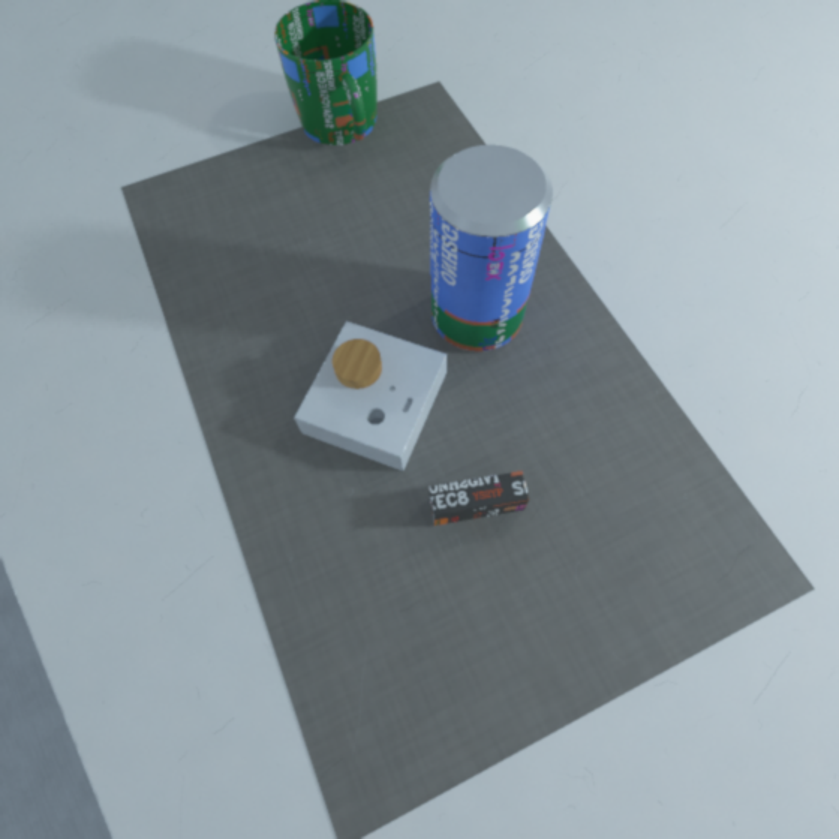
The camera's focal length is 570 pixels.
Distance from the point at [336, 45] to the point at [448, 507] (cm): 40.8
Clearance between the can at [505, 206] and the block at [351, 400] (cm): 2.0
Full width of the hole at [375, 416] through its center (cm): 1.2
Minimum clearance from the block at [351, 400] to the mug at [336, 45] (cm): 17.3
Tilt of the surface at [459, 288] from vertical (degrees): 0
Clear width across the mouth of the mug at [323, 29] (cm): 7.4
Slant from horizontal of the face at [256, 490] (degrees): 0
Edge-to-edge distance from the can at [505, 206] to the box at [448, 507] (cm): 9.6
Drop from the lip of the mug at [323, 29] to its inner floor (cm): 7.0
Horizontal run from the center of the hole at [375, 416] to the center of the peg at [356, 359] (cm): 3.7
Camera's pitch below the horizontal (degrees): 65
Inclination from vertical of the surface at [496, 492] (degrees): 90
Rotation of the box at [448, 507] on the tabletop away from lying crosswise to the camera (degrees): 10
